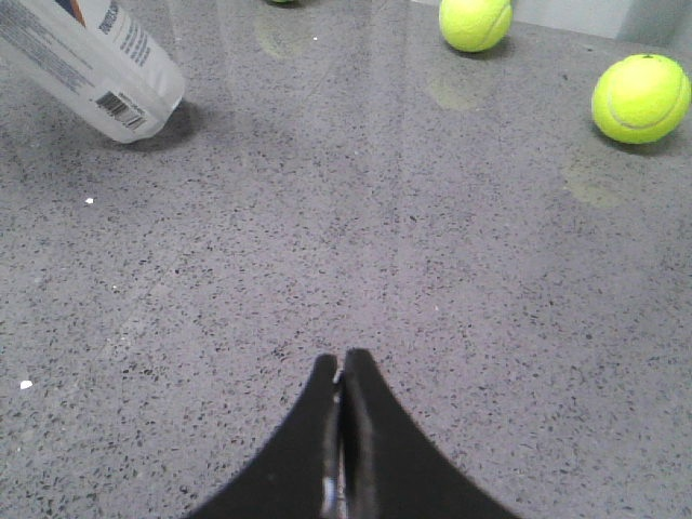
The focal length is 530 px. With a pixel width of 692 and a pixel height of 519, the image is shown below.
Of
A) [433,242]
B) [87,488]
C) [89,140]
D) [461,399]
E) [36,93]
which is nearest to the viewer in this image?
[87,488]

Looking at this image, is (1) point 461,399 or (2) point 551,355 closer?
(1) point 461,399

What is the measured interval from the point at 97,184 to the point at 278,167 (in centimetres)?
12.2

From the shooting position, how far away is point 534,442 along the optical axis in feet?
0.817

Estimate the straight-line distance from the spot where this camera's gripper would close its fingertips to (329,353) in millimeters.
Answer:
163

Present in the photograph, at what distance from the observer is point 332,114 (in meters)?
0.437

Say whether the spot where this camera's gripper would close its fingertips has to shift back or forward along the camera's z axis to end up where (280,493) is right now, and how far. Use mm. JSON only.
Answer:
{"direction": "back", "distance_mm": 51}

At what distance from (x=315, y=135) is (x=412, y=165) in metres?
0.081

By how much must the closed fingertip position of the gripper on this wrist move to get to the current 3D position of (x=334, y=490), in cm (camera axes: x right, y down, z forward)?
(-0.4, -0.1, -4.9)

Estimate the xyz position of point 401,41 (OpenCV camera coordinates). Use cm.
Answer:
(5.9, -20.6, 53.8)

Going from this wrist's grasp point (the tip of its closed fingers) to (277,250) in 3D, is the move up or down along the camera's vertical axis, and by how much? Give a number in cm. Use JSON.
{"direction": "up", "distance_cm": 3.0}

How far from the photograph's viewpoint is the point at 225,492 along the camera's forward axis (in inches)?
2.60

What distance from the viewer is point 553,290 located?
1.035 feet

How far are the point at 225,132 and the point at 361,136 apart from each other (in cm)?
10.5

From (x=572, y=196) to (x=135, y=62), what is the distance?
0.307 meters

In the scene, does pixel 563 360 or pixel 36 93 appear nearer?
pixel 563 360

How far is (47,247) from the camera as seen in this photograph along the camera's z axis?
1.044ft

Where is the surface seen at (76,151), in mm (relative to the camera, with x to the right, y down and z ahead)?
(-190, -68, 384)

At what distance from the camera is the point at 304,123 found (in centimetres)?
42.5

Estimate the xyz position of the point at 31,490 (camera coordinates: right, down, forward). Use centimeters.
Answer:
(-12.9, 10.1, 22.3)

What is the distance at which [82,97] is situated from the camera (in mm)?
333

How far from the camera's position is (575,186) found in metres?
0.386

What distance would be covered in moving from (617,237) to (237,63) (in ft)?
1.143

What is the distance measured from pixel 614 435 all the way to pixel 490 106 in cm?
29.3

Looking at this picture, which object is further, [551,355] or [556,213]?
[556,213]

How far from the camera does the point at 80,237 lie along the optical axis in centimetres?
32.5

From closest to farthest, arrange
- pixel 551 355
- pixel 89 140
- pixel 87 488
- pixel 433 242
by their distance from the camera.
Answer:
pixel 87 488
pixel 551 355
pixel 433 242
pixel 89 140
